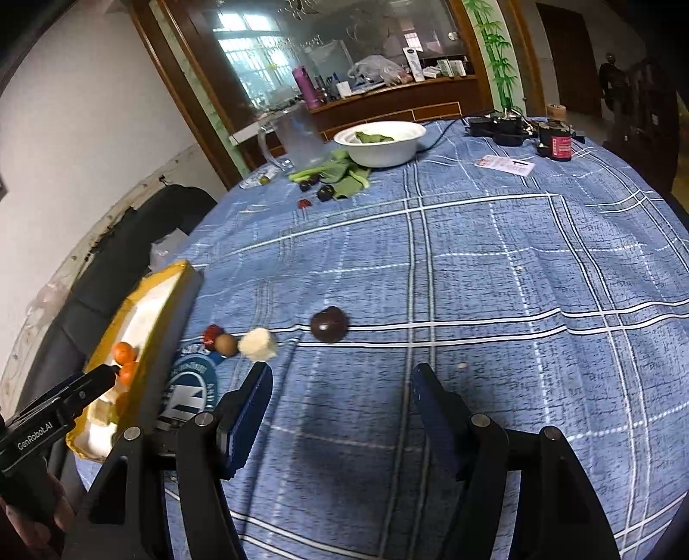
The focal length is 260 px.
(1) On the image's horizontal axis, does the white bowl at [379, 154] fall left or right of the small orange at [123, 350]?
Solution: right
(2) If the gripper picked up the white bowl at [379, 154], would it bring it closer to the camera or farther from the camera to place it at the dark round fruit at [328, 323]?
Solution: closer
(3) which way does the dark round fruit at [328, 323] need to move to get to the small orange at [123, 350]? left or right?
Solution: left
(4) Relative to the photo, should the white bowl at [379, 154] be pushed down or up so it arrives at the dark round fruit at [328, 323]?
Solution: down
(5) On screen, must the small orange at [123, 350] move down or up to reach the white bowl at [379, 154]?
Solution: up
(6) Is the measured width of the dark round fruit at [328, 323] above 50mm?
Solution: no
